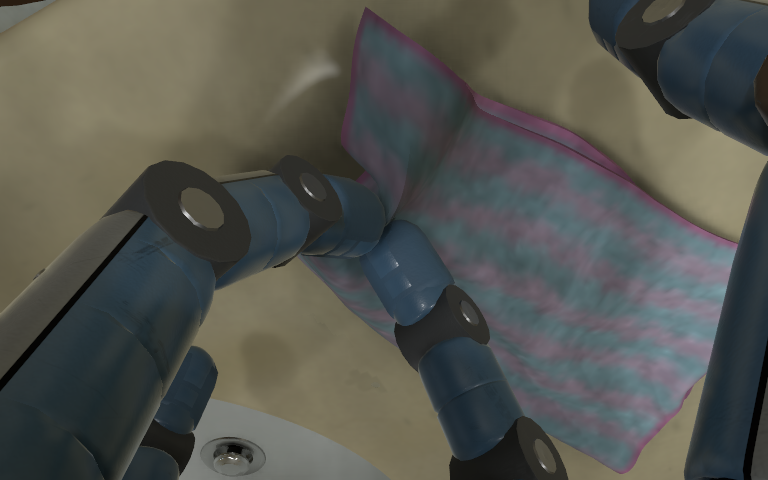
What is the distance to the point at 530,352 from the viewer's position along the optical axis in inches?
10.30

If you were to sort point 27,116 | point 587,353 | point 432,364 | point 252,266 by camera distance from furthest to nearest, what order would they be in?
point 587,353, point 27,116, point 432,364, point 252,266

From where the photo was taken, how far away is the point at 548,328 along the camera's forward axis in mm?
256

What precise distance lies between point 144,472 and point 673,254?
211mm

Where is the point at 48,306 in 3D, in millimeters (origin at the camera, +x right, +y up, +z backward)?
(-40, -8, -69)

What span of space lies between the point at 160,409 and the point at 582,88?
0.581ft

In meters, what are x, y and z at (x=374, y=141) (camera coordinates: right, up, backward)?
(-0.003, 0.029, -0.170)

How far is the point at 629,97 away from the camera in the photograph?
0.207m

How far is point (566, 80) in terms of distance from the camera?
202mm

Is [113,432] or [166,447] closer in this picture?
[113,432]

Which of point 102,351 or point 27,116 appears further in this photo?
point 27,116

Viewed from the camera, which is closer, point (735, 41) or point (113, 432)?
point (113, 432)

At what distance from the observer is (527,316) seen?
247 mm

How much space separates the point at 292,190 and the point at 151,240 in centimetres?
4.7

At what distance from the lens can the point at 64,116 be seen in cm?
20.7

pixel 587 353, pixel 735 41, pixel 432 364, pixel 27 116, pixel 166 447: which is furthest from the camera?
pixel 587 353

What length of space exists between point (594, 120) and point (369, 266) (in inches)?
4.11

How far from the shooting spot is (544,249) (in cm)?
23.2

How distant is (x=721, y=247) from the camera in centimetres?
24.2

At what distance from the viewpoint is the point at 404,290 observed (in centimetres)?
16.3

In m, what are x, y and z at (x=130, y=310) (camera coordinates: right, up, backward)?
(-0.032, -0.009, -0.074)

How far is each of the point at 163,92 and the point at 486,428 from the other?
153 mm

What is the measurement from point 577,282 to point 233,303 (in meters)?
0.149
